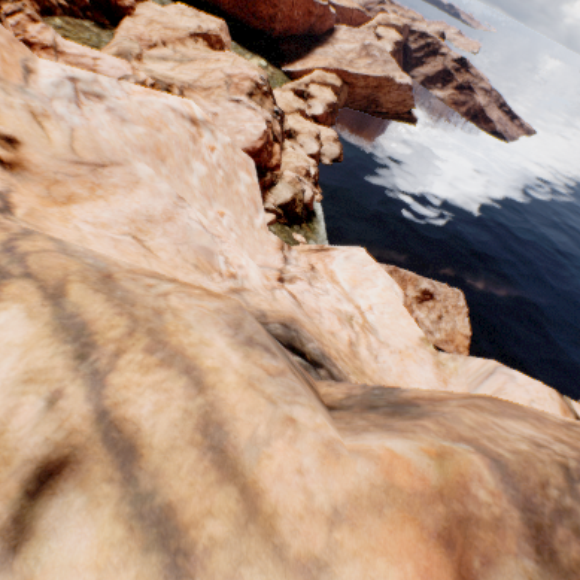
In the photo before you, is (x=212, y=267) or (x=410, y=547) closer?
(x=410, y=547)

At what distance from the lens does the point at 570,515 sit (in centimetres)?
481

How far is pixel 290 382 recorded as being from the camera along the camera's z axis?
5.32m

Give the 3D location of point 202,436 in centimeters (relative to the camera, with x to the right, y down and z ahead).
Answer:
(-76, 122, 438)

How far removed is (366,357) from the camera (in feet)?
39.6

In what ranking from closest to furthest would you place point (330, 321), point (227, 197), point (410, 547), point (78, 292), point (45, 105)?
point (410, 547) < point (78, 292) < point (45, 105) < point (330, 321) < point (227, 197)

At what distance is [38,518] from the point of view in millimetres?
3597

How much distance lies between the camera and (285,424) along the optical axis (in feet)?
15.3

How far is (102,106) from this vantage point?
460 inches

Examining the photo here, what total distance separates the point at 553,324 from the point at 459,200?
22.5 metres

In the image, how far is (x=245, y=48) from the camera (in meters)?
68.7

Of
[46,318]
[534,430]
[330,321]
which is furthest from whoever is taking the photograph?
[330,321]

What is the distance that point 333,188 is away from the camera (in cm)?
5678

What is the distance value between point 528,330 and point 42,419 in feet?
183

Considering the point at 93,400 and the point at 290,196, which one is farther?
the point at 290,196

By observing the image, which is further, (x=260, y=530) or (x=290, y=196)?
(x=290, y=196)

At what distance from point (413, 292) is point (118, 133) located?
38.6 meters

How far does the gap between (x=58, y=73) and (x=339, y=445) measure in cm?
1125

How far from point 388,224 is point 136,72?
3224 cm

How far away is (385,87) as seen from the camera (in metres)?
75.1

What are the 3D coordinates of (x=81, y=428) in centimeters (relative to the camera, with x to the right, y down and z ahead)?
(-173, 110, 418)

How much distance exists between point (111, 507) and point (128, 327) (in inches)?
75.2

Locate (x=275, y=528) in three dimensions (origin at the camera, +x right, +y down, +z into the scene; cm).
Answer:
(-11, 176, 395)
